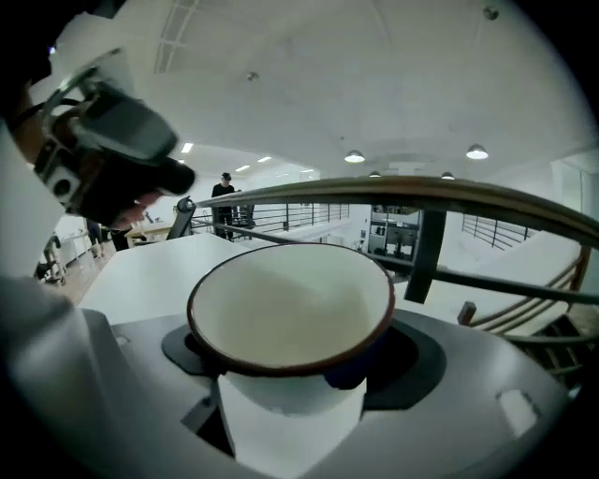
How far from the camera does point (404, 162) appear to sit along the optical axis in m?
4.653

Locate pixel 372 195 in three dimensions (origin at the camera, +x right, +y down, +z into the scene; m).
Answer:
(0.197, -0.113, 0.352)

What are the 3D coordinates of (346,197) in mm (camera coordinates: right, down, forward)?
(140, -118, 402)

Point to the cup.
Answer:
[290, 308]

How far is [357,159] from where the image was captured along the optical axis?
3638 mm

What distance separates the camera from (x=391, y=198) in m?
0.324

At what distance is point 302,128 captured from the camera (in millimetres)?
3127

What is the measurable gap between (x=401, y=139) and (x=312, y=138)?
3160 mm

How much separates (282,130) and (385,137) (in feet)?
11.415

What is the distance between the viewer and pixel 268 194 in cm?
61.7

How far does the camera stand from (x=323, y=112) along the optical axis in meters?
2.868

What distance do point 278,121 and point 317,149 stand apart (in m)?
1.587

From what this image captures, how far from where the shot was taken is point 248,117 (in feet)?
7.636

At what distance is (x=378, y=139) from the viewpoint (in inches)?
153.92

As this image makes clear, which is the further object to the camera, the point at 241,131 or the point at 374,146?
the point at 374,146

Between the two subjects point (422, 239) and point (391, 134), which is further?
point (391, 134)

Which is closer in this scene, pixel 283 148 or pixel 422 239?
pixel 422 239

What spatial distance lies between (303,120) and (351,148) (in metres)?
2.201
